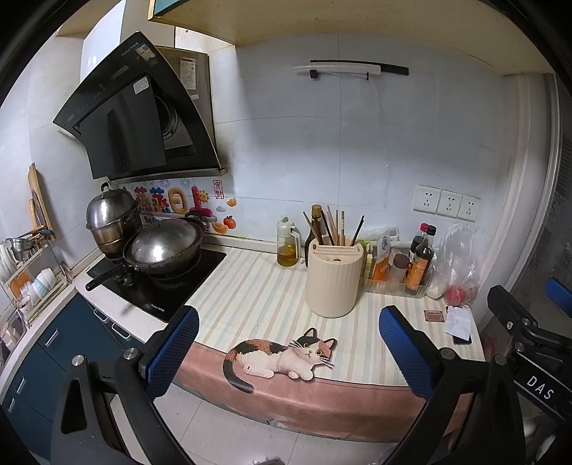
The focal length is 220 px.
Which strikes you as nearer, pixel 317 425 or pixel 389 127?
pixel 317 425

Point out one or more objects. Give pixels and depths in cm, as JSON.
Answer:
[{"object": "worktop", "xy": [250, 286], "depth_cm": 73.6}, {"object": "wok", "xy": [164, 243], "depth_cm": 69.0}, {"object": "holder", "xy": [333, 277], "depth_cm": 53.0}]

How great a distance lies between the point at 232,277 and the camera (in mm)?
774

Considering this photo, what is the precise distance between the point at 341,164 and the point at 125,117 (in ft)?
2.526

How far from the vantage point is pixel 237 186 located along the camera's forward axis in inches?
31.55

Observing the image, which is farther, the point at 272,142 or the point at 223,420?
the point at 223,420

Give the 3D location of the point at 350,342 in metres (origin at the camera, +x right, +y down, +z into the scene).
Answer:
(0.170, 0.275, 0.530)

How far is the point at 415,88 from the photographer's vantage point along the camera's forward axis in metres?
0.441

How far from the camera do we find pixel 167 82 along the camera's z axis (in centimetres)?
40.9

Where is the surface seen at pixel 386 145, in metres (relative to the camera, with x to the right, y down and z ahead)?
(0.302, -0.290, 0.570)

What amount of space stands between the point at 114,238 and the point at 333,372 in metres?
0.982

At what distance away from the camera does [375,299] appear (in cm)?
65.7

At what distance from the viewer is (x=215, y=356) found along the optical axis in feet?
1.641

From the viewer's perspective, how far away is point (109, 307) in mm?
610

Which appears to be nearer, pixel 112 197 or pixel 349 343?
pixel 349 343

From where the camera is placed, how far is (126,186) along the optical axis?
1002 millimetres

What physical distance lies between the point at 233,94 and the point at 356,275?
0.697m

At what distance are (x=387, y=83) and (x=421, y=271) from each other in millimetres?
584
